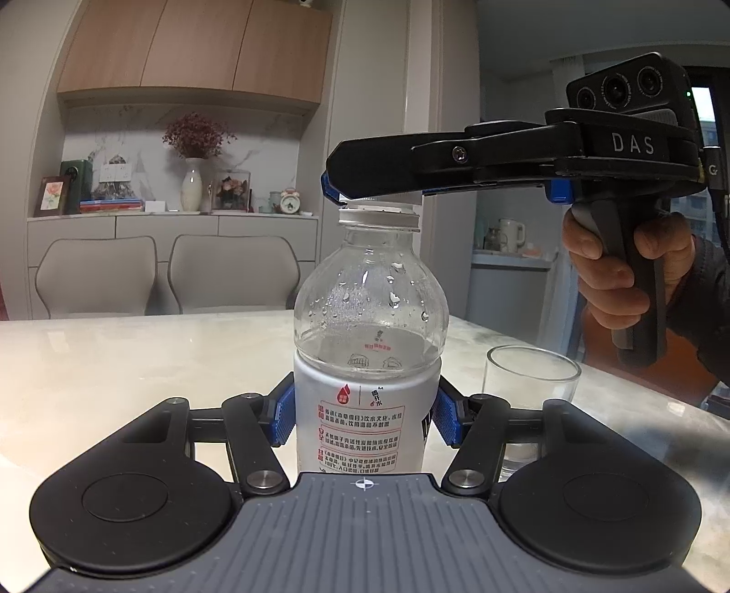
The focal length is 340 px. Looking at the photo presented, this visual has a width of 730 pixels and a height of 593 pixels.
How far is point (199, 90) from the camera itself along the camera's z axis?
3.676 ft

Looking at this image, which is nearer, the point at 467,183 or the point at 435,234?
the point at 467,183

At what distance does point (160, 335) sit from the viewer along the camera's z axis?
0.436 metres

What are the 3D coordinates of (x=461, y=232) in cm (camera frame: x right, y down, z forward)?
(42.5, -30.0, 143.4)

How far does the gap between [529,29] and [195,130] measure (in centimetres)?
202.0

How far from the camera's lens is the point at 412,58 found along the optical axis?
1352 millimetres

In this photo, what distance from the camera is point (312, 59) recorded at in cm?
128.6

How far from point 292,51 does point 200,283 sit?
1122 mm

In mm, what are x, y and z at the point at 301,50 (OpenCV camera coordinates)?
(-291, -1156, 1248)

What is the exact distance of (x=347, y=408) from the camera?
0.103 m

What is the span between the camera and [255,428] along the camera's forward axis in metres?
0.083

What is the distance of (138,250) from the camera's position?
0.901m

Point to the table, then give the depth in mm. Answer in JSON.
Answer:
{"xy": [137, 365], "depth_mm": 330}

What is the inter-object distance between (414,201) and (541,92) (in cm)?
265.5

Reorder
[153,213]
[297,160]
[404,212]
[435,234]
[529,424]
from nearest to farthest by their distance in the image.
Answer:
1. [529,424]
2. [404,212]
3. [153,213]
4. [435,234]
5. [297,160]

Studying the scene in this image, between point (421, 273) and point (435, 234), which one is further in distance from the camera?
point (435, 234)

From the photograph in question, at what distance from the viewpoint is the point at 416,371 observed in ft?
0.341

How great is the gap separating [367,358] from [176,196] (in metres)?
1.629
